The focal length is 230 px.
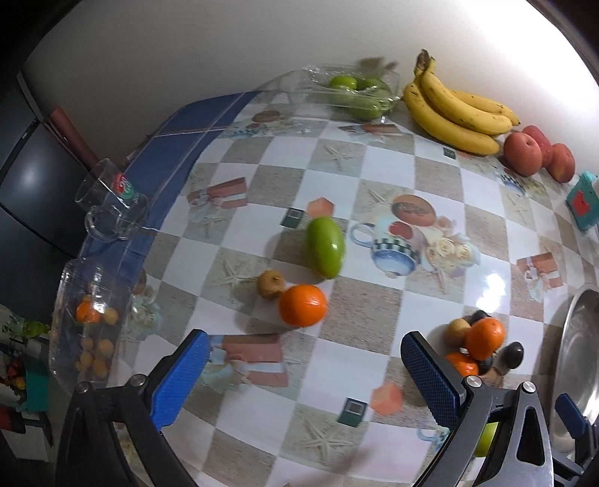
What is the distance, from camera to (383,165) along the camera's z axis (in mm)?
252

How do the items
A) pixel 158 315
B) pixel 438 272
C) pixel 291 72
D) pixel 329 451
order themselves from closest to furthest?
pixel 329 451 → pixel 438 272 → pixel 158 315 → pixel 291 72

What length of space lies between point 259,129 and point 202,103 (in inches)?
10.89

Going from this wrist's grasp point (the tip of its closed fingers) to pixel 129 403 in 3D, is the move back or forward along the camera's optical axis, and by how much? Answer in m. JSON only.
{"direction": "back", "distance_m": 0.082}

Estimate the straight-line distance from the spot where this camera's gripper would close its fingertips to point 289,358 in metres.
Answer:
0.076

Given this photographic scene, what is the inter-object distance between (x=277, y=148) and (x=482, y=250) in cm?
28.7

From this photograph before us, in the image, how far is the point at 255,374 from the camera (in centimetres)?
18.6

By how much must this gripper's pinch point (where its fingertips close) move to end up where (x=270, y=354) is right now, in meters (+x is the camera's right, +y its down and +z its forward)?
(-0.029, 0.046, 0.062)

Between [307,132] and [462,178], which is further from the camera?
[307,132]

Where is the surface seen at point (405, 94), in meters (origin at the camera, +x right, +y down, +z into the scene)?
(0.150, -0.248, 0.246)

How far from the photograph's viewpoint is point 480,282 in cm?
18.3

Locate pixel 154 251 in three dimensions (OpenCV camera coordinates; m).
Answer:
(-0.200, -0.017, 0.262)

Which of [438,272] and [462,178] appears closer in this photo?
[438,272]

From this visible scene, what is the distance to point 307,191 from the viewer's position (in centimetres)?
25.4

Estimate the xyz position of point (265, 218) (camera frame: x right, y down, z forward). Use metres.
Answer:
(-0.041, -0.050, 0.249)

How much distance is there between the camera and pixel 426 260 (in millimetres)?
202

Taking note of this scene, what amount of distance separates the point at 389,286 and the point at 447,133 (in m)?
0.243

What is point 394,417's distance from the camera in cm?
15.2

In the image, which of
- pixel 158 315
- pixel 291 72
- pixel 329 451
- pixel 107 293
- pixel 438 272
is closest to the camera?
pixel 329 451

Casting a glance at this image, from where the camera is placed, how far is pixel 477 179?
225mm

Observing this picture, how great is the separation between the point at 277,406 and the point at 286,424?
0.019 meters

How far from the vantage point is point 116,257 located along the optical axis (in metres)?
0.273

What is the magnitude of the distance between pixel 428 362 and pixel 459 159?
0.298 metres

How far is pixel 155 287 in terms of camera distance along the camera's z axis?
239 millimetres

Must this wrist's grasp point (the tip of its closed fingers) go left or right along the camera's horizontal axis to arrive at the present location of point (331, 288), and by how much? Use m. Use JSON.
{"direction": "right", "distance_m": 0.026}

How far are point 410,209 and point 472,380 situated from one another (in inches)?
7.90
